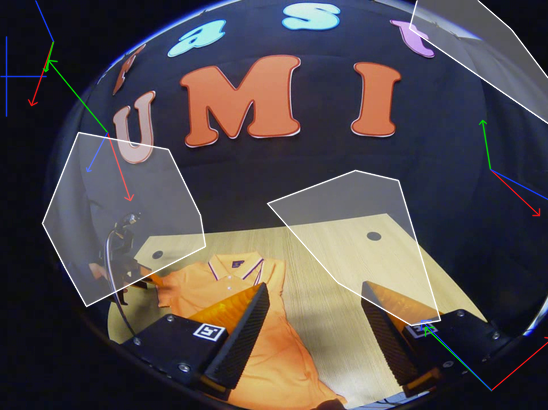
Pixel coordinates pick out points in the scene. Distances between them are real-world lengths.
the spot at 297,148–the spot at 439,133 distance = 21.6 in
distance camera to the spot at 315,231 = 25.9 in
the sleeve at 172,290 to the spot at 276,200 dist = 19.2 in
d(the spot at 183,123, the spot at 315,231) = 24.7 in
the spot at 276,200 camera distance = 24.8 in
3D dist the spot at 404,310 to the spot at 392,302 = 0.5 in
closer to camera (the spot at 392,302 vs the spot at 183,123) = the spot at 392,302
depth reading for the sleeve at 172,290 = 17.1 in
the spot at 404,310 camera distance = 2.9 in
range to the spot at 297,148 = 20.3 in
